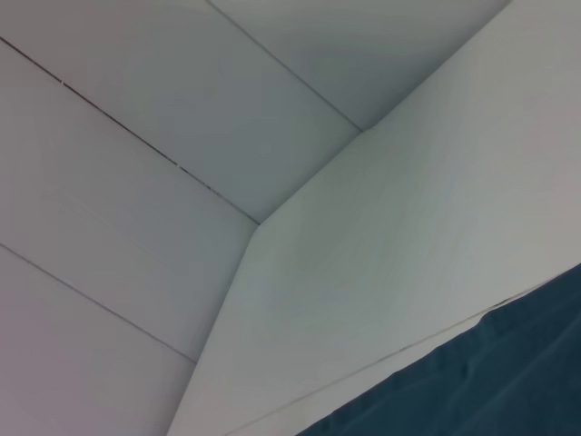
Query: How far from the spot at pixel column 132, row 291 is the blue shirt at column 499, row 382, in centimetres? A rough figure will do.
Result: About 86 centimetres, straight-line.
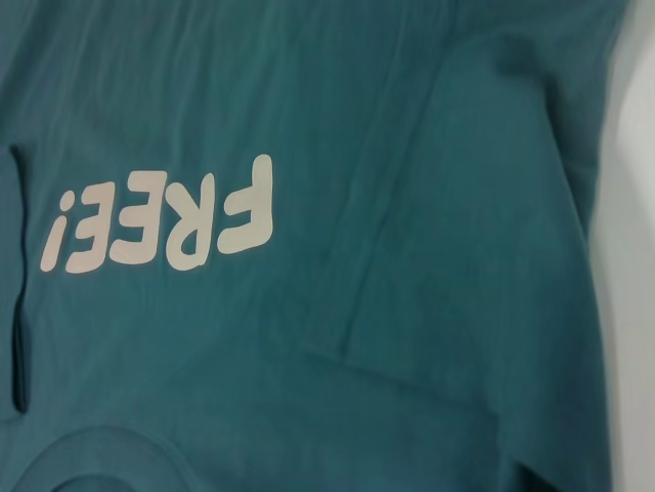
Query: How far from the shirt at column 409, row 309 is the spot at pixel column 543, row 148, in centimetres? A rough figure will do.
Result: About 8 centimetres, straight-line.
